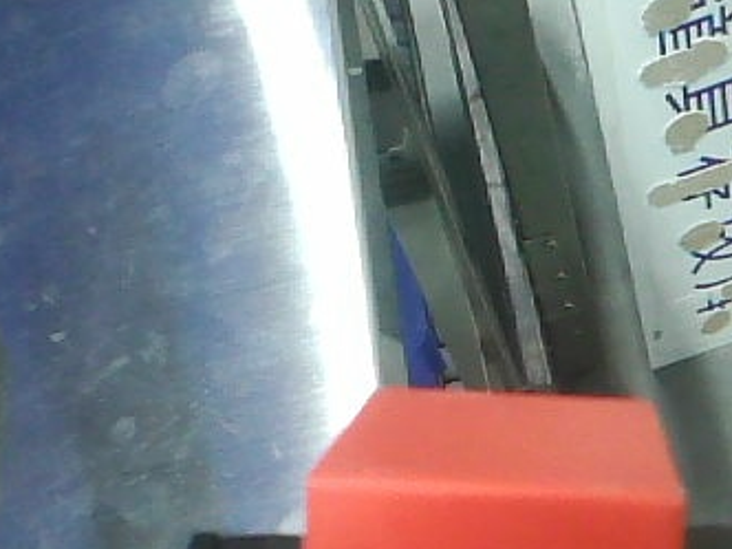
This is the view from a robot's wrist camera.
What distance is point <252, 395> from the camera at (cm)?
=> Approximately 30.6 centimetres.
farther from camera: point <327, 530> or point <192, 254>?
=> Point <192, 254>, I'd say.
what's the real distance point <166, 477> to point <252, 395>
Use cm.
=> Roughly 3.1 centimetres.
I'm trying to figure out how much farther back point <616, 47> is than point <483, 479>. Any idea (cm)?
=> Point <616, 47> is farther by 77.1 centimetres.
